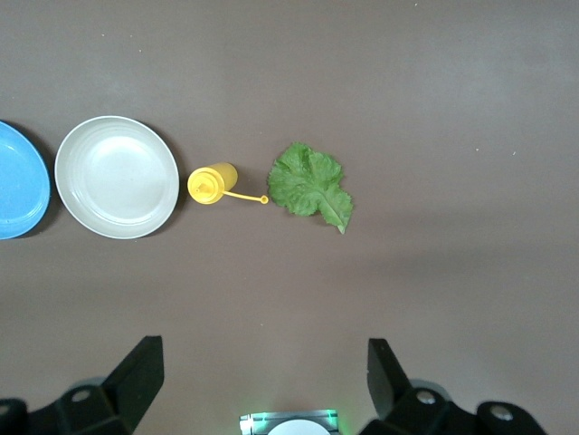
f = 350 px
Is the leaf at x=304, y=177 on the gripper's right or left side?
right
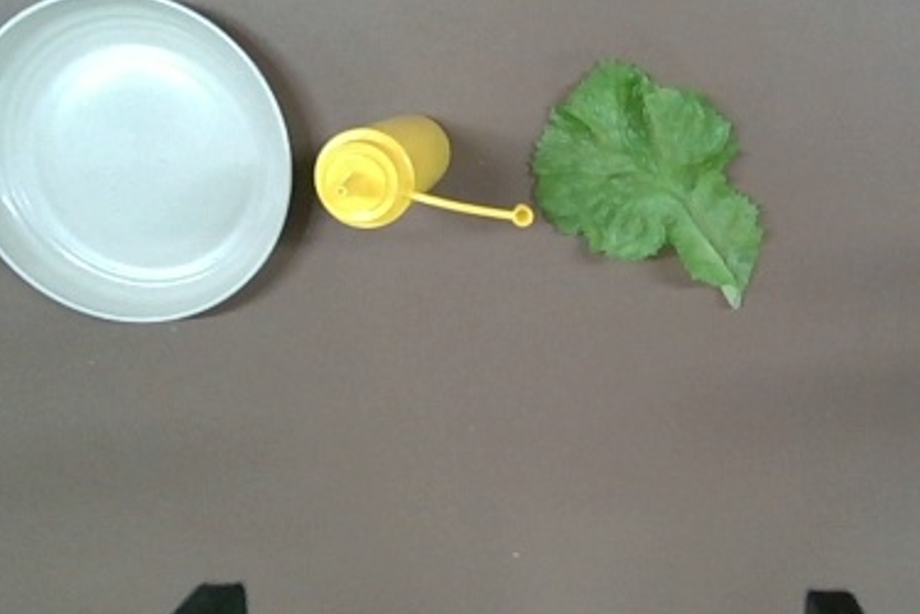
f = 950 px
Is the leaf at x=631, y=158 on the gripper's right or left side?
right
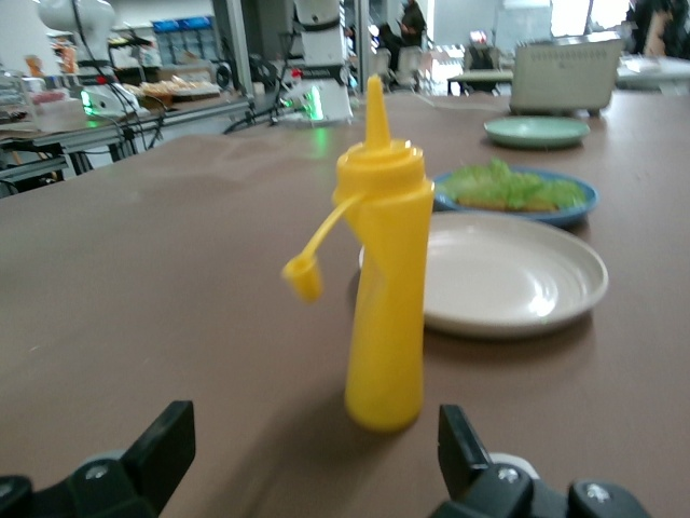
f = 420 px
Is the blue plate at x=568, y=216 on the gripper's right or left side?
right
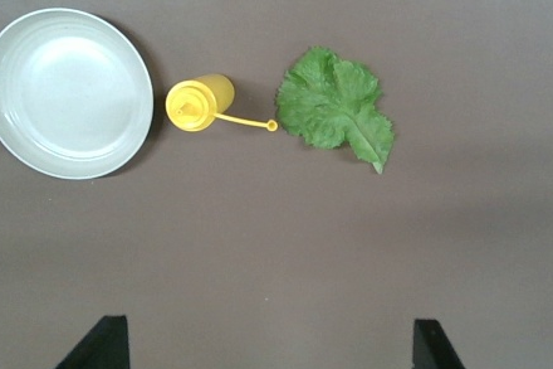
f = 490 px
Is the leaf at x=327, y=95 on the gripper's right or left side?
right
